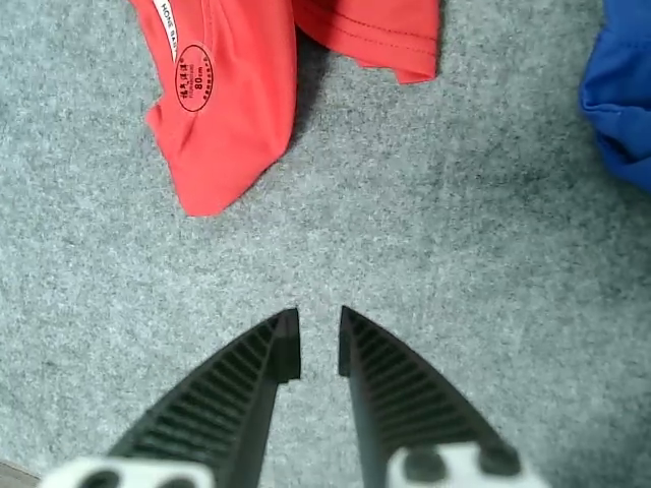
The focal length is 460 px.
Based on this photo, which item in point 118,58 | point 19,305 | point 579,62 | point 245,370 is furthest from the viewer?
point 19,305

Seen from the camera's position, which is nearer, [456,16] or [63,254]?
[456,16]

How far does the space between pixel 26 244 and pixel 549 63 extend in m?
0.32

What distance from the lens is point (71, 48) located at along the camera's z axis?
0.902 feet

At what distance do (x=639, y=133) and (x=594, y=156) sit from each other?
0.02 metres

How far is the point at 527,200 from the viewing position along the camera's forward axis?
0.728ft

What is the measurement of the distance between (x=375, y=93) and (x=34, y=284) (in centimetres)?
24.2

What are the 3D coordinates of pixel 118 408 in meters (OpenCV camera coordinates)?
(-0.127, 0.101, 0.285)

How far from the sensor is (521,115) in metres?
0.22

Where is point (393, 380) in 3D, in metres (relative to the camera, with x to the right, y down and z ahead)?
(0.015, 0.030, 0.101)

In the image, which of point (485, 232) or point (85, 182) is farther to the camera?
point (85, 182)

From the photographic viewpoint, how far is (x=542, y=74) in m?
0.22

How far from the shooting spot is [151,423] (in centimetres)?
8.8

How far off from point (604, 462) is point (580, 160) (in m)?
0.14

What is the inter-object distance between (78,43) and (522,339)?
29.8cm

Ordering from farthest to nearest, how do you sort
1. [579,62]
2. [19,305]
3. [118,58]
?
[19,305], [118,58], [579,62]

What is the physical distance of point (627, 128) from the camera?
7.57 inches

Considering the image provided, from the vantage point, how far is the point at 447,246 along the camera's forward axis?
232 mm

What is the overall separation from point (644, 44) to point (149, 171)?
0.829ft

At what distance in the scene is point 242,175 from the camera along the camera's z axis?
9.51 inches

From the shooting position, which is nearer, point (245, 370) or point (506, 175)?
point (245, 370)

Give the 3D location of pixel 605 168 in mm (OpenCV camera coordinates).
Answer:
(130, -35, 213)

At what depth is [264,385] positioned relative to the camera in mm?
106
